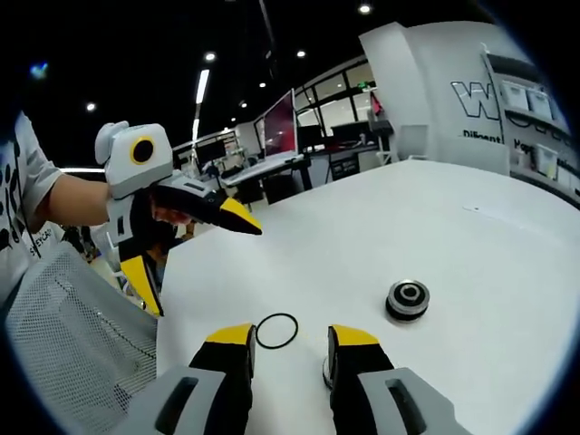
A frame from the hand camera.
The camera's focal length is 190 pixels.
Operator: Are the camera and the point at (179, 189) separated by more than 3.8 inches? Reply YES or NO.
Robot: YES.
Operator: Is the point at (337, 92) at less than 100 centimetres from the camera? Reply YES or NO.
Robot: NO.
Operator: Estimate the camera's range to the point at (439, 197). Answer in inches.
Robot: 14.4 inches.
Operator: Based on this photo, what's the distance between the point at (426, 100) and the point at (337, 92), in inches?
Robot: 89.4 inches.
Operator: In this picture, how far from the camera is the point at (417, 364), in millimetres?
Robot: 98 millimetres.
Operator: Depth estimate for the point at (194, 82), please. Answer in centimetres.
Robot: 228.3 centimetres.
